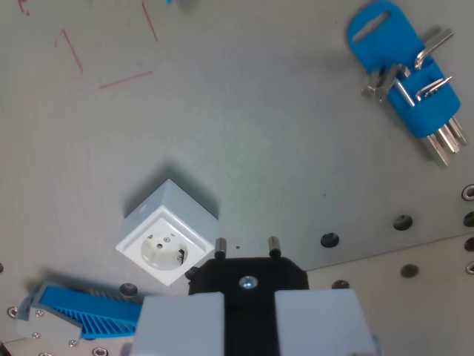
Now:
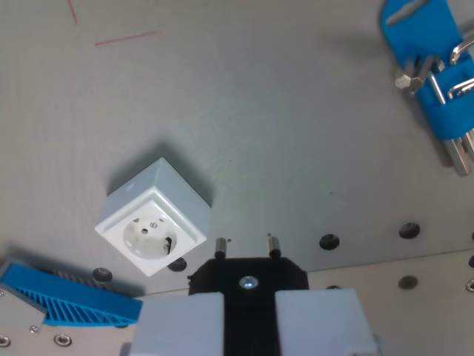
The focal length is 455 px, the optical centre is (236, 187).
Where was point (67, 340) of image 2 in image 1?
[104, 353]
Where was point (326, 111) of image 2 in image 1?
[309, 123]
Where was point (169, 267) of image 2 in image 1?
[186, 276]
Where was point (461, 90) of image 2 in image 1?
[428, 91]
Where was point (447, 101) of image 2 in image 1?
[416, 103]
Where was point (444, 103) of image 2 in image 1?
[413, 105]
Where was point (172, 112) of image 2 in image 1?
[173, 138]
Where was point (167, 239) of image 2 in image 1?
[180, 251]
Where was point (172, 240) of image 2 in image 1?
[185, 252]
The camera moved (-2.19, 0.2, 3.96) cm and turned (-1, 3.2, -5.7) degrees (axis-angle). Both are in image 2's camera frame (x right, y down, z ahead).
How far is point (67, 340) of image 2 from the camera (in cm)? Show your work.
Same point in image 1: (104, 353)
Lens distortion: small
Without the rotation = (104, 353) rotated by (1, -3.2, 5.7) degrees = (61, 332)
Parallax in y = 332 − 340 = -8 px, too small to triangulate
Depth ≈ 46.2 cm
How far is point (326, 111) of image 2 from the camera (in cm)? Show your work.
Same point in image 1: (309, 123)
Lens distortion: small
Without the rotation = (309, 123) rotated by (1, -3.2, 5.7) degrees = (290, 122)
Parallax in x = 290 − 326 = -36 px
Pixels from centre = 290 − 236 = 54 px
Depth = (focal length × move right − pixels from centre × move ahead) / parallax = (455 × (-2.19) − 54 × 3.96) / (-36) = (-996.45 − 213.84) / (-36) = -1210.29 / (-36) = 33.6 cm
